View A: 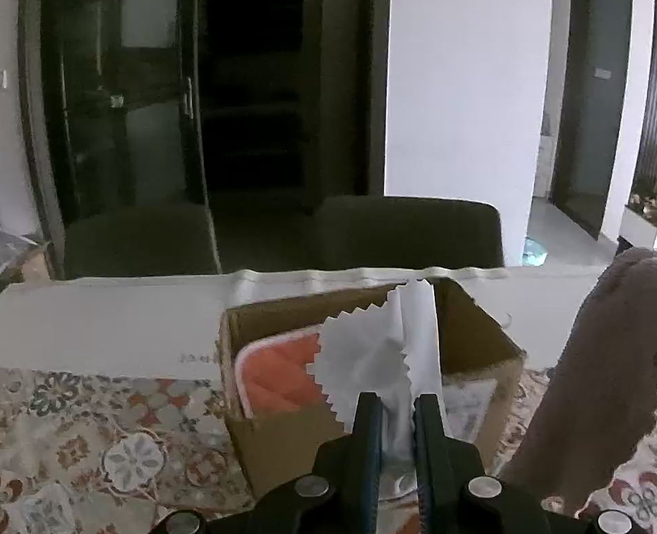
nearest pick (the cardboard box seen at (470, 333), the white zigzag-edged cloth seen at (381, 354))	white zigzag-edged cloth
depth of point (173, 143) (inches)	64
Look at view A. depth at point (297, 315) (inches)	16
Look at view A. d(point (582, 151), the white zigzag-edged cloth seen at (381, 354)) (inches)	146
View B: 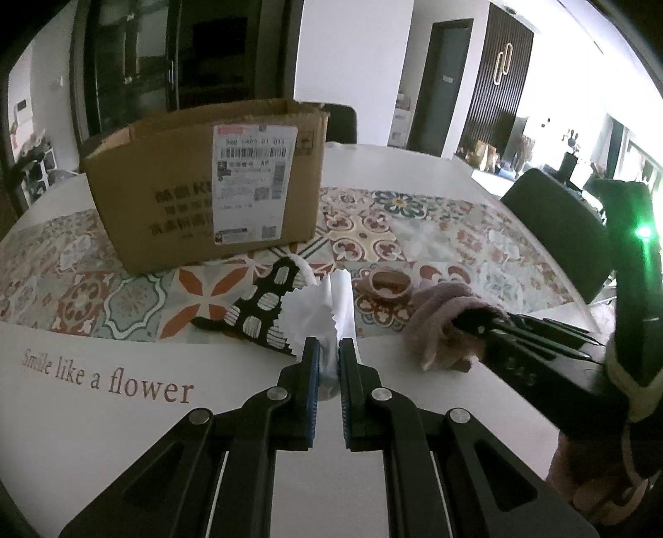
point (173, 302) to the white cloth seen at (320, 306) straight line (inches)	7
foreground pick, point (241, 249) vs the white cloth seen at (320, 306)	white cloth seen at (320, 306)
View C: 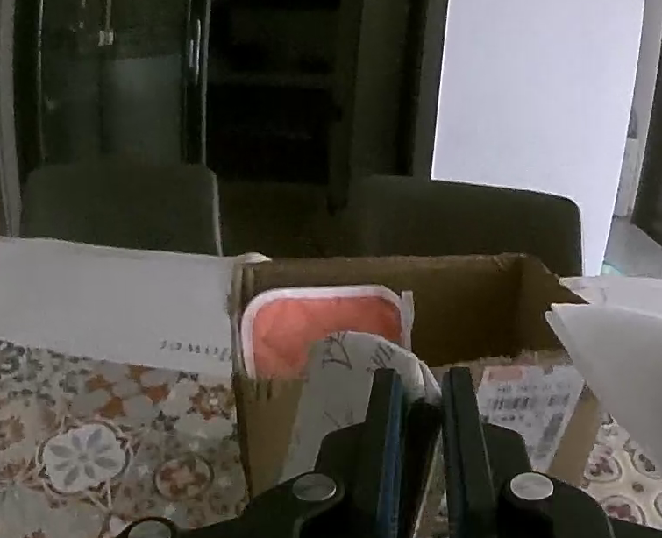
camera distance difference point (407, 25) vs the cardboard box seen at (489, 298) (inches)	44
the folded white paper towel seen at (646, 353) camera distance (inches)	6
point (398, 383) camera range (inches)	4
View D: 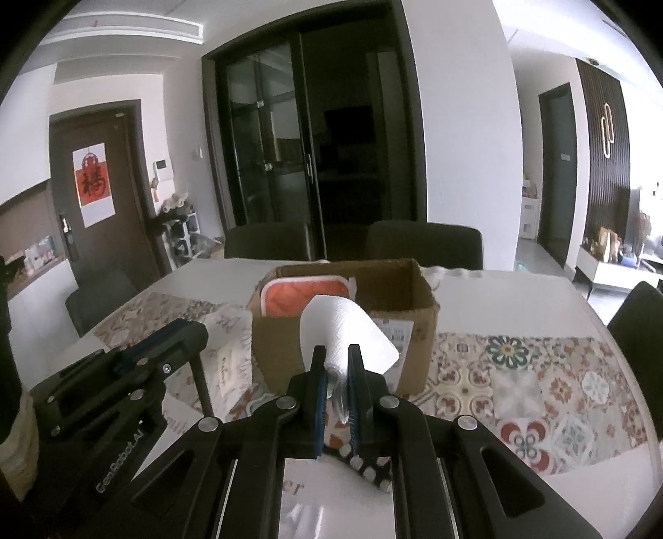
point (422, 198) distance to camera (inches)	54
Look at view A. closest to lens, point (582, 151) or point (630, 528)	point (630, 528)
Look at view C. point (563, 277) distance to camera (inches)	30
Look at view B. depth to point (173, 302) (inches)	9
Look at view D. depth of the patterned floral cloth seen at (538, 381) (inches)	12
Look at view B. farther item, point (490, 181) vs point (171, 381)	point (490, 181)
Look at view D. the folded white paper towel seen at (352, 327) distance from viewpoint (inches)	5
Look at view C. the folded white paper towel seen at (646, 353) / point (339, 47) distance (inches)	65
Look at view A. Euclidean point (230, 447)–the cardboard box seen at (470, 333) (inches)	11
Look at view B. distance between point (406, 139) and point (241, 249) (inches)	149
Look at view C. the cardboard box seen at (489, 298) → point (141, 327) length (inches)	16
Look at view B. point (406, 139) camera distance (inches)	126
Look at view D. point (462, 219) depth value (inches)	53
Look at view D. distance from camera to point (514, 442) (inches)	9
